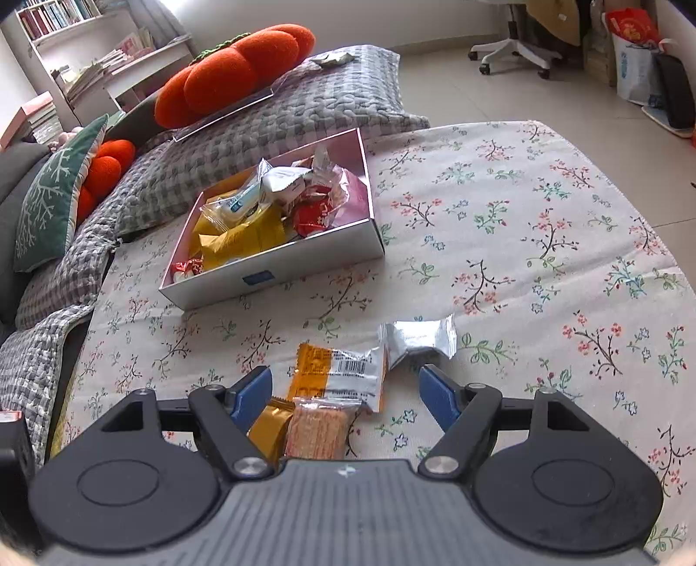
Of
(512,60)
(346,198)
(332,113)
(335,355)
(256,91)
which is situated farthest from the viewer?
(512,60)

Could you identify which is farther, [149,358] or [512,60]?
[512,60]

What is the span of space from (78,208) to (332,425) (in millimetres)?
784

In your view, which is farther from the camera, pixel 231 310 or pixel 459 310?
pixel 231 310

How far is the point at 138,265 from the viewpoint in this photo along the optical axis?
1.511 ft

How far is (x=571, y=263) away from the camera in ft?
0.74

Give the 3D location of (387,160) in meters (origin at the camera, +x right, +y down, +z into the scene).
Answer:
(0.055, -0.176, 0.391)

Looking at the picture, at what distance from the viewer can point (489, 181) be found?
1.032 feet

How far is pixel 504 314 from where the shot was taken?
225 mm

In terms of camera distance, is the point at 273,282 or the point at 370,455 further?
the point at 273,282

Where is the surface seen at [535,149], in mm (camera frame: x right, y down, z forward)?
(241, -187, 327)

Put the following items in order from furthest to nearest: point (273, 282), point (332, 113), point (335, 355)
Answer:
point (332, 113)
point (273, 282)
point (335, 355)

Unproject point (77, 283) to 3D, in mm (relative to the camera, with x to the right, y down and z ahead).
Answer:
(-490, -25, 443)

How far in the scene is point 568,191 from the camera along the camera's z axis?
27.1 cm

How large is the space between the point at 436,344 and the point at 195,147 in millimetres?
530

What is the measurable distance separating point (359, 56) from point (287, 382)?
0.69 m

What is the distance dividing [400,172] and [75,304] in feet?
1.95

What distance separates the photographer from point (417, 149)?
1.278 ft

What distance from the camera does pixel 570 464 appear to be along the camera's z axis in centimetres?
4.8

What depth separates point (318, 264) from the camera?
0.984ft

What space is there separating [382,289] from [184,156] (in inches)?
18.00

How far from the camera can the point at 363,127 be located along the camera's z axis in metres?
0.41

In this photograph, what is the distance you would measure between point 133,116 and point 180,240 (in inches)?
26.68
